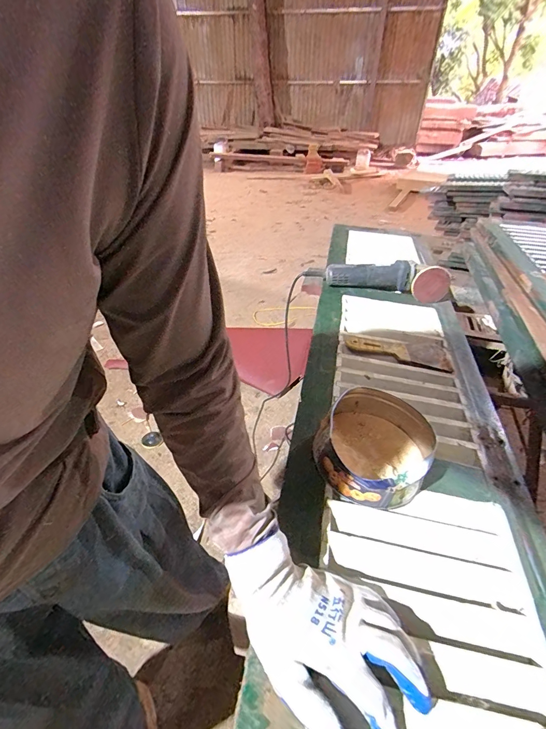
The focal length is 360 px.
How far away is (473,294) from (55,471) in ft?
3.96

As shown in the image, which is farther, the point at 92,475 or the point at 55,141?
the point at 92,475

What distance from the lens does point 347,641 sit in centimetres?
29.9

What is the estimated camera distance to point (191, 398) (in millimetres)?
323

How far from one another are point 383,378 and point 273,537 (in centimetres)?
38.6

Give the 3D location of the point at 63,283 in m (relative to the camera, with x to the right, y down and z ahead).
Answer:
(-0.104, -0.040, 0.179)

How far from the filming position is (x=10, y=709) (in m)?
0.39

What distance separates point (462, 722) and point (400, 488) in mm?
196

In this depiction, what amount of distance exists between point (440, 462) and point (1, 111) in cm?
55.6

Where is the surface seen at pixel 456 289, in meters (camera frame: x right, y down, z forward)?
(0.594, -0.244, 1.173)

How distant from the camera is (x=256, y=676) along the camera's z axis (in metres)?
0.31

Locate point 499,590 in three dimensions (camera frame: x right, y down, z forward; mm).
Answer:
(244, 244, 391)

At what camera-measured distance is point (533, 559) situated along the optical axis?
1.370ft

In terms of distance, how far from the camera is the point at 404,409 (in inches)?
20.35

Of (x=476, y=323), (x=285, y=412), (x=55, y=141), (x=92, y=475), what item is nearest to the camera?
(x=55, y=141)

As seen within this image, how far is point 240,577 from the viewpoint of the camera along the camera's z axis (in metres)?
0.34

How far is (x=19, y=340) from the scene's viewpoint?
0.17 meters

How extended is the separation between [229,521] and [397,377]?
0.43m

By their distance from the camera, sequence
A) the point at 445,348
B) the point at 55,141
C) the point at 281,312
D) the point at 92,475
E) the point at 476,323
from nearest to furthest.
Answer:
the point at 55,141 → the point at 92,475 → the point at 445,348 → the point at 476,323 → the point at 281,312

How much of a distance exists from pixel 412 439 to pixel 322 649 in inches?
11.83

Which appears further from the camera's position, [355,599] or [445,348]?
[445,348]

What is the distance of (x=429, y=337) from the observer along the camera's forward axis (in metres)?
0.78

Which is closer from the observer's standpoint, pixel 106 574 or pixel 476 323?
pixel 106 574
